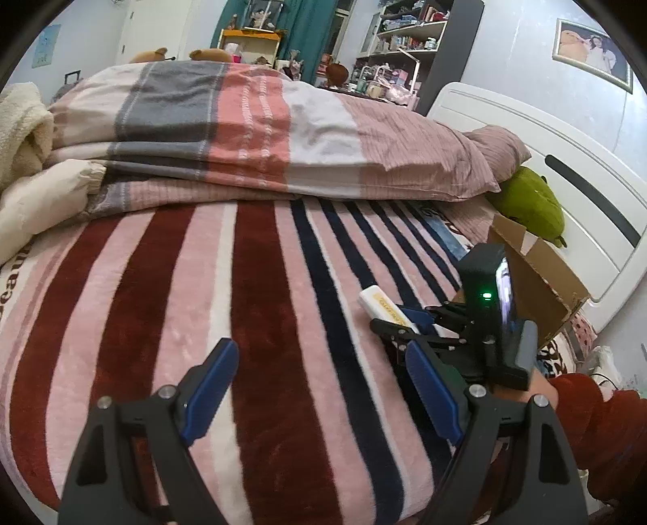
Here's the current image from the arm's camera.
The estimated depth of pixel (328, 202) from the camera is 22 inches.
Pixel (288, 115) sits 17 inches from the camera.
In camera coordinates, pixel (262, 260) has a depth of 14 inches.
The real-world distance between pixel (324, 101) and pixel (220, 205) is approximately 15 inches.
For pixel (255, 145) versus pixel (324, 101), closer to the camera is pixel (255, 145).
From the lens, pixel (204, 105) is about 14 inches away.
